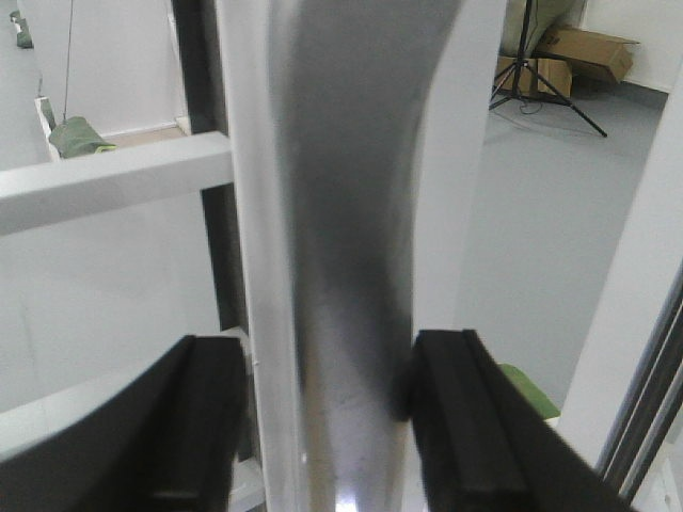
Operator: Quick one: the point at 400,230 nearer the lens than the point at 278,454? Write 1 for yes and 0 for no.
Robot: 1
Operator: Next, the distance between the point at 400,230 and the curved silver pull handle at 342,268. [metres]
Robot: 0.014 metres
Operator: how far away is the point at 354,161 from the camera in this shot
[metres]
Robot: 0.093 metres
Operator: From the camera, how far is the curved silver pull handle at 342,268? [metres]
Robot: 0.102 metres
Operator: From the camera, how far is the point at 406,381? [metres]
Robot: 0.112 metres
